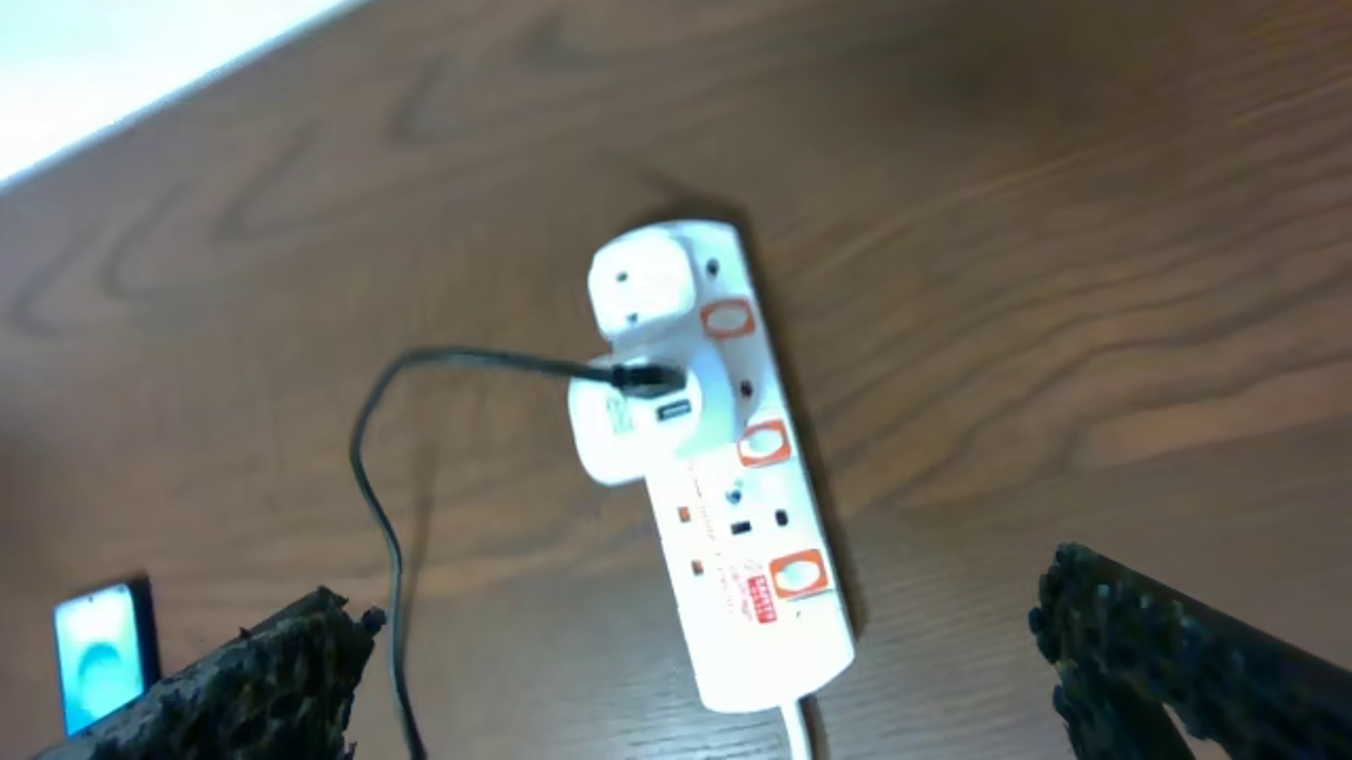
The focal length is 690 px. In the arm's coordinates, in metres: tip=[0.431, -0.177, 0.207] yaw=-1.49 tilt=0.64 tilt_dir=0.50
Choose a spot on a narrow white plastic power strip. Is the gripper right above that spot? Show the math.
Narrow white plastic power strip: at (706, 442)
Spot straight below the gripper: (810, 533)
Gap right in the picture ≈ -0.033 m
Gap up in the picture ≈ 0.035 m
Picture right, in the arm's axes = (cos(yaw), sin(yaw)) = (cos(-1.49), sin(-1.49)) = (0.081, -0.997)
Picture up, in the arm's axes = (-sin(yaw), cos(yaw)) = (0.997, 0.081)
Move = gap right * picture right + gap up * picture up = -0.033 * (0.081, -0.997) + 0.035 * (0.997, 0.081) = (0.032, 0.036) m
Goal = tip + move = (0.431, -0.177) + (0.032, 0.036) = (0.463, -0.141) m
Distance to move = sqrt(0.032^2 + 0.036^2) = 0.048 m
Lined up (within 0.02 m)? 0.048 >= 0.02, so no
